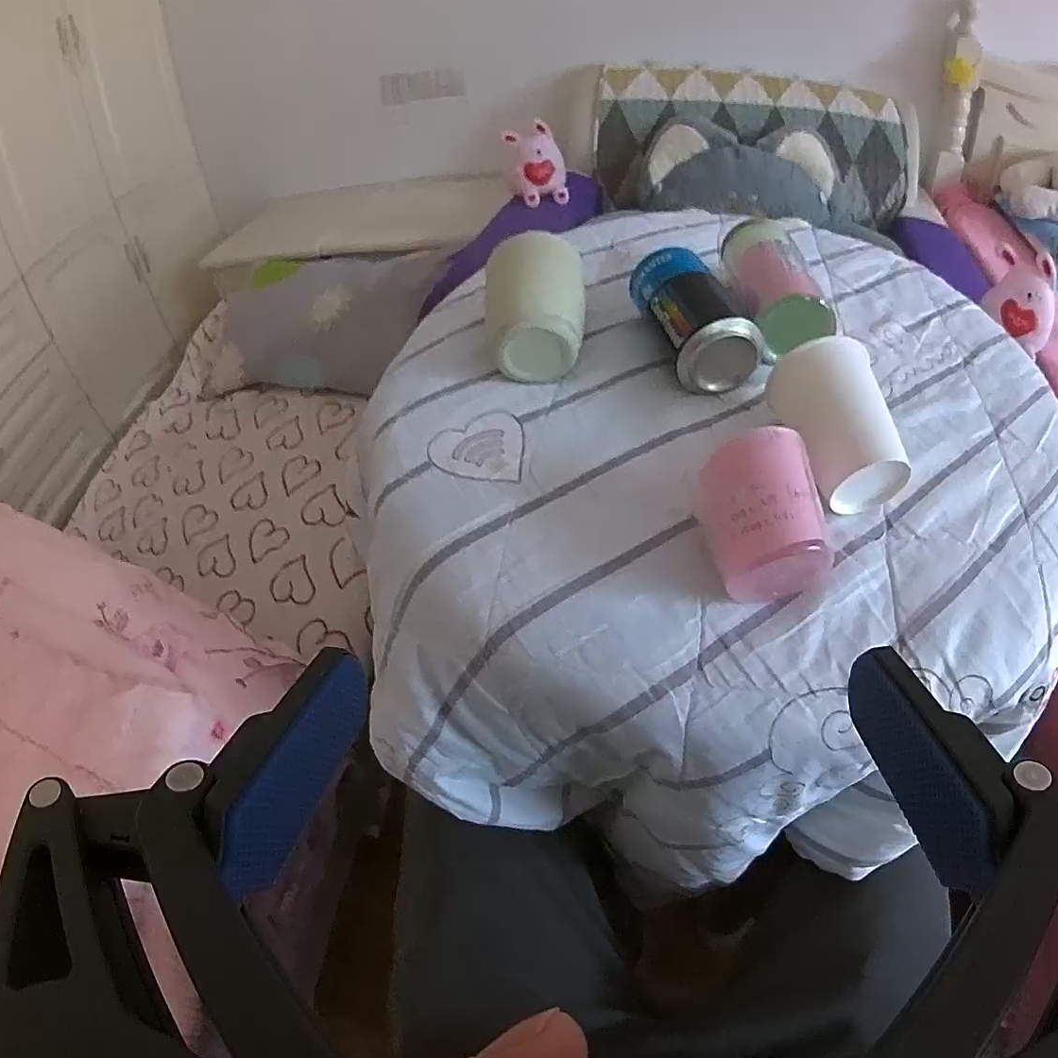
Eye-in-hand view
Input: With only the camera's flash as light, would the pink cup located at (764, 516) receive more flash light than the pink-green cup located at (774, 280)?
A: yes
B: no
Output: A
Input: If the gripper were lined up over the dark can-like cup located at (698, 317) but meant to reach the pale green cup located at (535, 305), which way should it shift in the image, right or left?
A: left
B: right
Output: A
Input: After rotating the image a quarter turn to the left, would the pale green cup located at (535, 305) sit above or below the dark can-like cup located at (698, 317)?
A: below
B: above
Output: A
